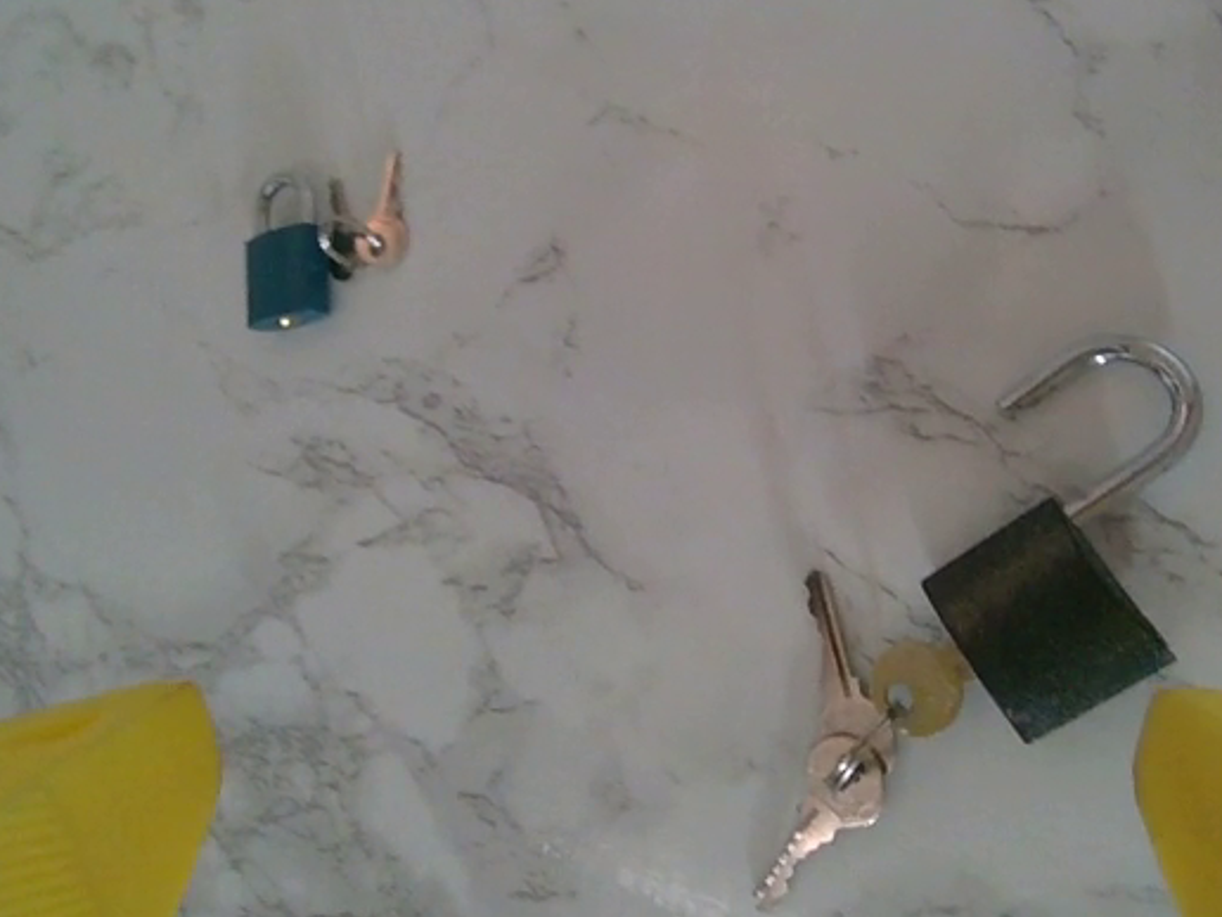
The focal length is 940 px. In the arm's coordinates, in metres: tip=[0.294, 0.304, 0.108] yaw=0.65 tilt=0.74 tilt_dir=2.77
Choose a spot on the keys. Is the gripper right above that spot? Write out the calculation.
Keys: at (839, 745)
Going straight down, the gripper lands at: (886, 650)
Gap right in the image ≈ -0.010 m
Gap up in the image ≈ -0.018 m
Image right, in the arm's axes = (cos(yaw), sin(yaw)) = (cos(0.65), sin(0.65)) = (0.796, 0.605)
Image up, in the arm's axes = (-sin(yaw), cos(yaw)) = (-0.605, 0.796)
Move = gap right × image right + gap up × image up = -0.010 × (0.796, 0.605) + (-0.018) × (-0.605, 0.796) = (0.003, -0.020) m
Goal = tip + move = (0.294, 0.304) + (0.003, -0.020) = (0.297, 0.284) m
Length of the move = √(0.003² + (-0.020)²) = 0.02022 m
Lined up (within 0.02 m)? 0.02022 ≥ 0.02, so no
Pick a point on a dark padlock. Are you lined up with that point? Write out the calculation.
Dark padlock: at (1047, 617)
Going straight down, the gripper lands at: (886, 650)
Gap right in the image ≈ 0.030 m
Gap up in the image ≈ 0.008 m
Image right, in the arm's axes = (cos(yaw), sin(yaw)) = (cos(0.65), sin(0.65)) = (0.796, 0.605)
Image up, in the arm's axes = (-sin(yaw), cos(yaw)) = (-0.605, 0.796)
Move = gap right × image right + gap up × image up = 0.030 × (0.796, 0.605) + 0.008 × (-0.605, 0.796) = (0.019, 0.025) m
Goal = tip + move = (0.294, 0.304) + (0.019, 0.025) = (0.313, 0.329) m
Length of the move = √(0.019² + 0.025²) = 0.031 m
Lined up (within 0.02 m)? 0.031 ≥ 0.02, so no
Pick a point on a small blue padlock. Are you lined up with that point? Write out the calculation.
Small blue padlock: at (280, 280)
Going straight down, the gripper lands at: (886, 650)
Gap right in the image ≈ -0.152 m
Gap up in the image ≈ 0.087 m
Image right, in the arm's axes = (cos(yaw), sin(yaw)) = (cos(0.65), sin(0.65)) = (0.796, 0.605)
Image up, in the arm's axes = (-sin(yaw), cos(yaw)) = (-0.605, 0.796)
Move = gap right × image right + gap up × image up = -0.152 × (0.796, 0.605) + 0.087 × (-0.605, 0.796) = (-0.174, -0.023) m
Goal = tip + move = (0.294, 0.304) + (-0.174, -0.023) = (0.120, 0.281) m
Length of the move = √((-0.174)² + (-0.023)²) = 0.176 m
Lined up (within 0.02 m)? 0.176 ≥ 0.02, so no
